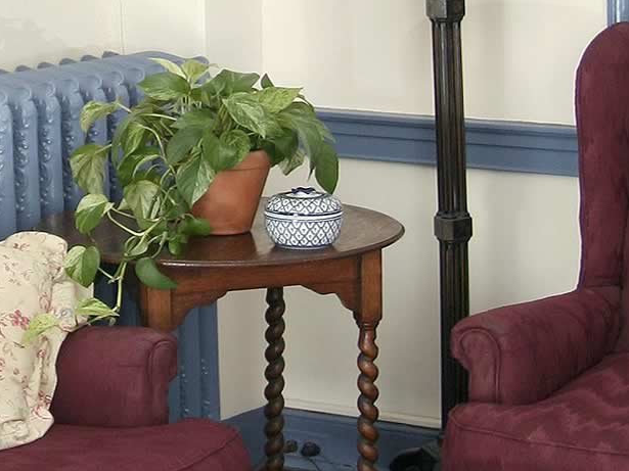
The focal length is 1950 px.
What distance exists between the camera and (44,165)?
355cm

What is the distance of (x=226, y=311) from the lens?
4.25 metres

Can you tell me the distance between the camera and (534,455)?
296cm

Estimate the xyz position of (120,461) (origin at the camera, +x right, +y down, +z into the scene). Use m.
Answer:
(-0.27, 0.32, 2.74)

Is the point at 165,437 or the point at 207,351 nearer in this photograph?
the point at 165,437

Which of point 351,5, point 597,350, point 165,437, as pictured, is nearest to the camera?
point 165,437

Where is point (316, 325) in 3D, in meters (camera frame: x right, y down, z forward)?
(0.00, 0.20, 4.30)

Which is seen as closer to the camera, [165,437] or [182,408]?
[165,437]

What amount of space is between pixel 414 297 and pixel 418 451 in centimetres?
38

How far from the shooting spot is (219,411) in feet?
13.4

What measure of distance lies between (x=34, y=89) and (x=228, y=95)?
1.61ft

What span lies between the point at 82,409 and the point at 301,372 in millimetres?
1391

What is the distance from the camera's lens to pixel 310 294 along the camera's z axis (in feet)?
14.1

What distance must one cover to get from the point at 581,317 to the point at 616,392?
193 millimetres

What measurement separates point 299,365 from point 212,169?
1.29 meters

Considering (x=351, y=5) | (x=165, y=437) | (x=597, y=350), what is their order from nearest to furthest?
(x=165, y=437) < (x=597, y=350) < (x=351, y=5)

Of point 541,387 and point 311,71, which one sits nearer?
point 541,387

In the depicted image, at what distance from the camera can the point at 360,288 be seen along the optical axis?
322 centimetres

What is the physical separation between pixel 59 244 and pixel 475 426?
71 cm

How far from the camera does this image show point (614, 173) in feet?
11.5

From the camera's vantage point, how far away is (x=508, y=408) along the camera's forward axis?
10.2ft

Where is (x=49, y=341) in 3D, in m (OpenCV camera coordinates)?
(-0.41, 0.16, 2.99)

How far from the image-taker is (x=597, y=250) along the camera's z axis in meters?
3.52
